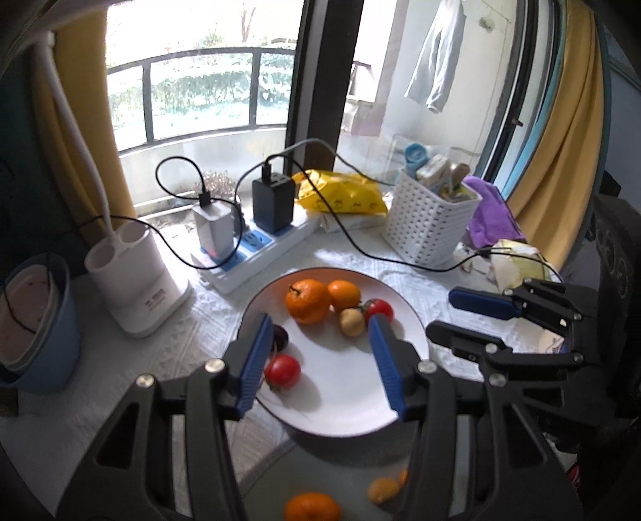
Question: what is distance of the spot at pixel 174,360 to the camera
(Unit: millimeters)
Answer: Roughly 191 mm.

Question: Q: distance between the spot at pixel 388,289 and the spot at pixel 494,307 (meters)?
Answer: Close to 0.127 m.

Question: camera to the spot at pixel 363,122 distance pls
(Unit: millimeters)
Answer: Close to 1785 mm.

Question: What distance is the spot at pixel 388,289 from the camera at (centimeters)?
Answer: Approximately 25.7 cm.

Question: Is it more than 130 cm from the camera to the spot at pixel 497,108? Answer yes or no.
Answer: No.

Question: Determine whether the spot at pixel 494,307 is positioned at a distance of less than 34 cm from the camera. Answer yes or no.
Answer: Yes.

